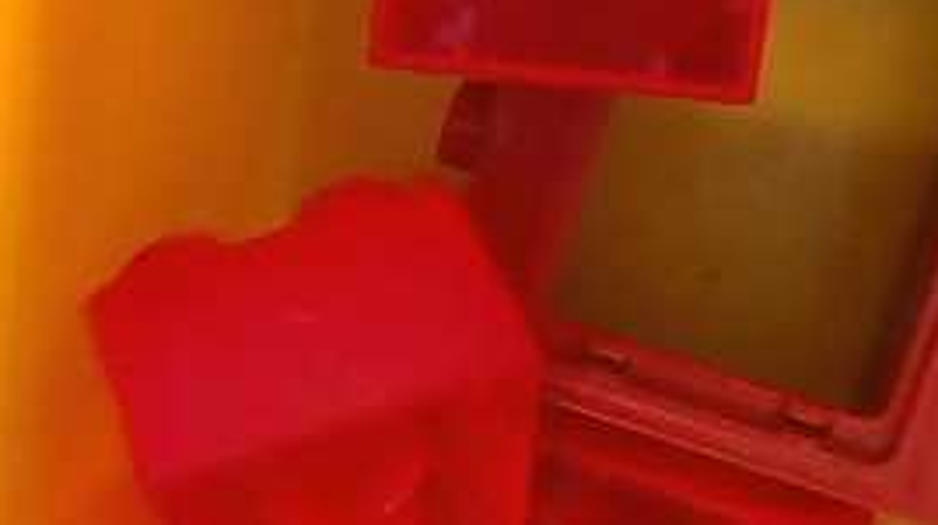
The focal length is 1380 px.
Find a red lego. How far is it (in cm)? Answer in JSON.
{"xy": [327, 383], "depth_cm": 11.5}
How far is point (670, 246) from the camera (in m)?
0.162
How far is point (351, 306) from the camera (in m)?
0.120
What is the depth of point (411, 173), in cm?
16.8
